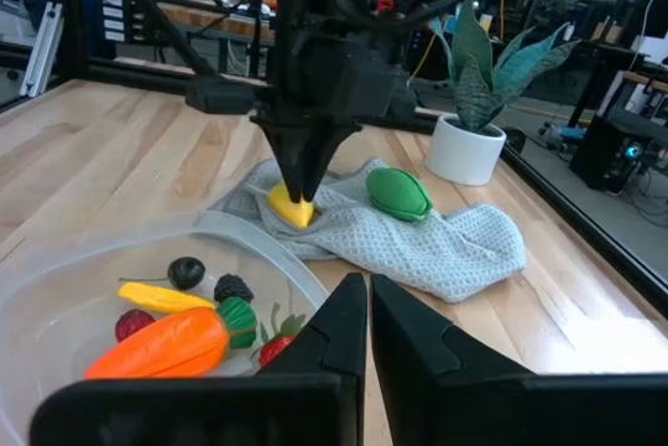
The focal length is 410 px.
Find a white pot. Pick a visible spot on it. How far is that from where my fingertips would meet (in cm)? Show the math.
Where the fingertips would meet: pixel (377, 290), depth ≈ 10.9 cm
White pot: pixel (465, 150), depth ≈ 55.3 cm
Ahead = object depth − fingertip depth = 55.3 − 10.9 = 44.4 cm
Right of the fingertips ≈ 16.5 cm
Down from the fingertips ≈ -11.6 cm
Straight-line distance = √(ahead² + right² + down²) = √(44.4² + 16.5² + (-11.6)²) = 48.8 cm
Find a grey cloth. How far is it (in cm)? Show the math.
Pixel: (448, 254)
Edge pixels: (243, 180), (525, 263)
Apparent span = √((525 − 243)² + (263 − 180)²) = 294 px
True span ≈ 29.2 cm
Distance = focal length × true span / apparent span = 410 × 29.2 / 294 = 40.7 cm
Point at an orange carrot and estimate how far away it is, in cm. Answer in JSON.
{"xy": [176, 347], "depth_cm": 19.5}
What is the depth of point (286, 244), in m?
0.358
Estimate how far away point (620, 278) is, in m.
0.434
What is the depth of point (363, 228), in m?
0.367
